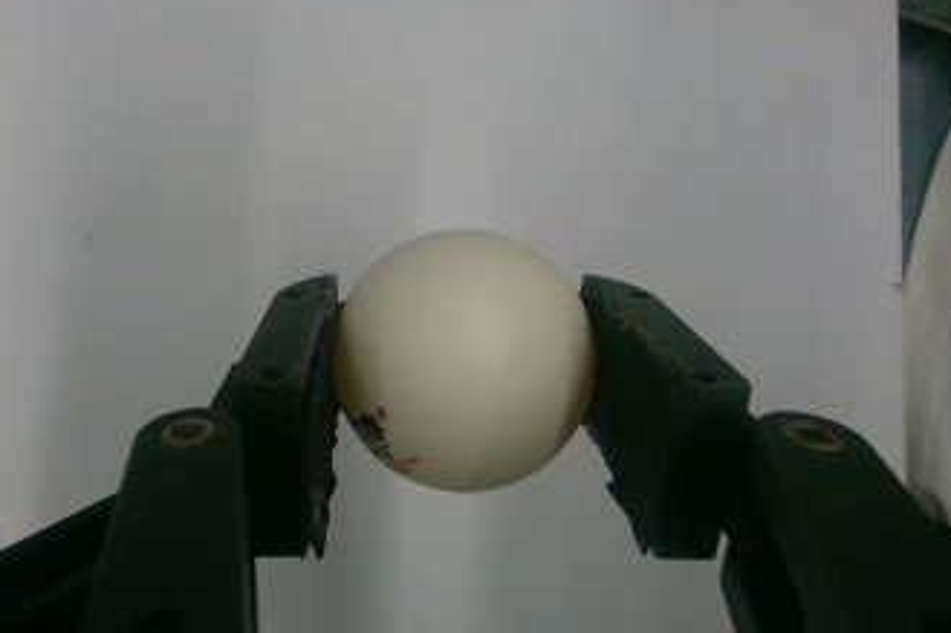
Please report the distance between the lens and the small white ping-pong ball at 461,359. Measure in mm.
72 millimetres.
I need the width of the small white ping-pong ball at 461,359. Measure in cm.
3.3 centimetres.
